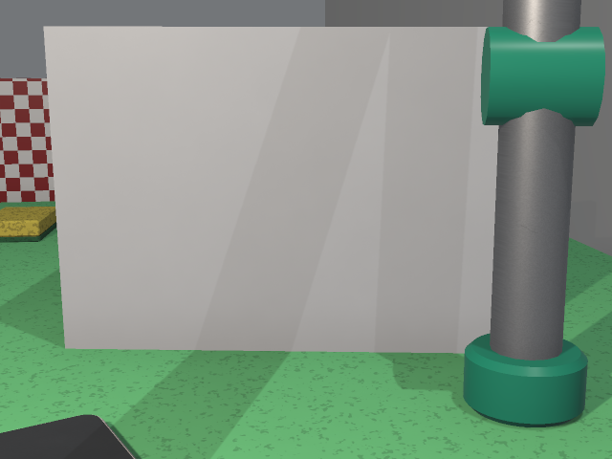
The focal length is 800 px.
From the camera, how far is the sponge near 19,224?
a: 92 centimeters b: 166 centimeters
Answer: a: 92 centimeters
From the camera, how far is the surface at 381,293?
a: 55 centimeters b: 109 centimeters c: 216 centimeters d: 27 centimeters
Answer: a: 55 centimeters
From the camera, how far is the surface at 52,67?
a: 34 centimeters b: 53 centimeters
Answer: b: 53 centimeters
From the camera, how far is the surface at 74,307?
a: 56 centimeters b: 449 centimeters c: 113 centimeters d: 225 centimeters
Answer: a: 56 centimeters
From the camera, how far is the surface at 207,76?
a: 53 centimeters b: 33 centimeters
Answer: a: 53 centimeters
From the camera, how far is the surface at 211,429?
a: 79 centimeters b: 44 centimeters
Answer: b: 44 centimeters
